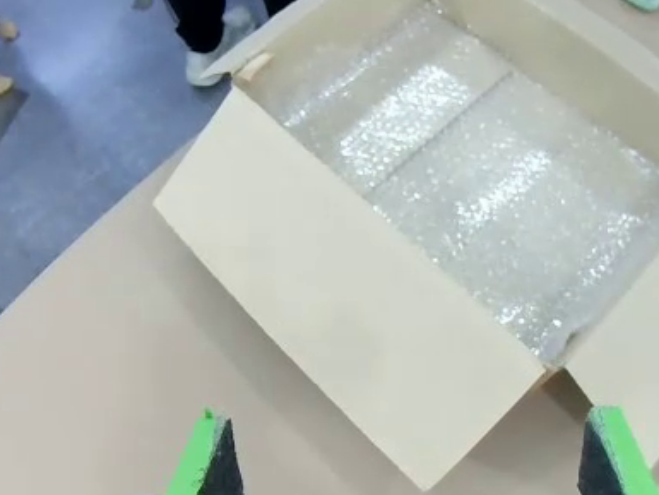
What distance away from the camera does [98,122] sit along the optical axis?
70.12 inches

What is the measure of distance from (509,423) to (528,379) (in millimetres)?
105

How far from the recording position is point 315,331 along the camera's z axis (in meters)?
0.467

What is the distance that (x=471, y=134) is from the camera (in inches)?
22.86

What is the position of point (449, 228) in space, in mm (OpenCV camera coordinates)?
(106, -17, 544)

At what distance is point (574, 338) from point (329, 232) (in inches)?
7.93

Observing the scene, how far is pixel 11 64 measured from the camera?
193.9cm

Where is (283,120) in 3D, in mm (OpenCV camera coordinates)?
(-45, -121, 589)

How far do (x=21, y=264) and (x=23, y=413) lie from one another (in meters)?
1.232

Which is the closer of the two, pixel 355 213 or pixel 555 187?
pixel 355 213

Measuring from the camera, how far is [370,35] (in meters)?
0.609

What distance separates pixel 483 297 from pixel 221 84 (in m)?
1.435

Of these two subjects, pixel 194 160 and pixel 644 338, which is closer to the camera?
pixel 644 338

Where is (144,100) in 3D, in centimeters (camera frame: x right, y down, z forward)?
(-56.3, -44.2, 179.1)

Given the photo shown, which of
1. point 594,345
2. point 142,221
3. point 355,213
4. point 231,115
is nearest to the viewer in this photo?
point 594,345

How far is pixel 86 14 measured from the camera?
1984mm

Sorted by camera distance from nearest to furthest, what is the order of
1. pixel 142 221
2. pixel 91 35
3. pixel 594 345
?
pixel 594 345
pixel 142 221
pixel 91 35

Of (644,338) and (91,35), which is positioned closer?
(644,338)

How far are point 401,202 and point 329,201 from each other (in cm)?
10.7

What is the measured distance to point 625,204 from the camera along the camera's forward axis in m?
0.536

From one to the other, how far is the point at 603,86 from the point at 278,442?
0.434 metres

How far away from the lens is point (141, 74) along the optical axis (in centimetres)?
183.3

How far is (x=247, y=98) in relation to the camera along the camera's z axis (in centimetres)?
51.2
